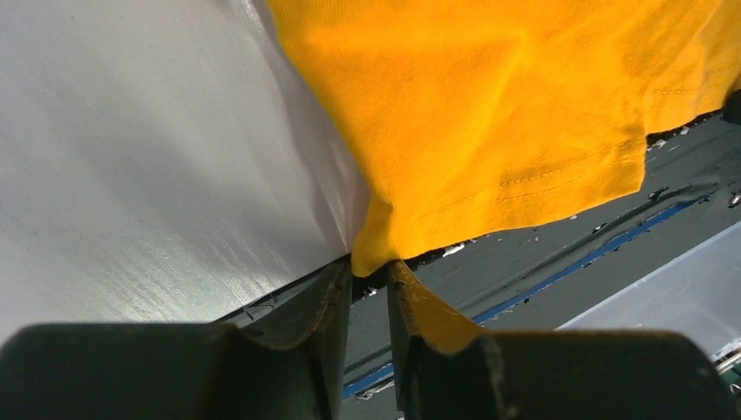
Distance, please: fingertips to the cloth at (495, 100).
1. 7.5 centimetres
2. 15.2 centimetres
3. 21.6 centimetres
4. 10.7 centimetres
1

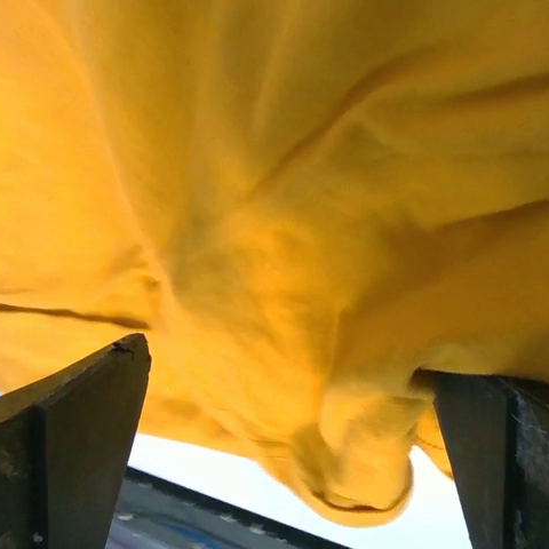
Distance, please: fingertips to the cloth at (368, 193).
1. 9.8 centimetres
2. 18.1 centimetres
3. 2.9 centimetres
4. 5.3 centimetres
4

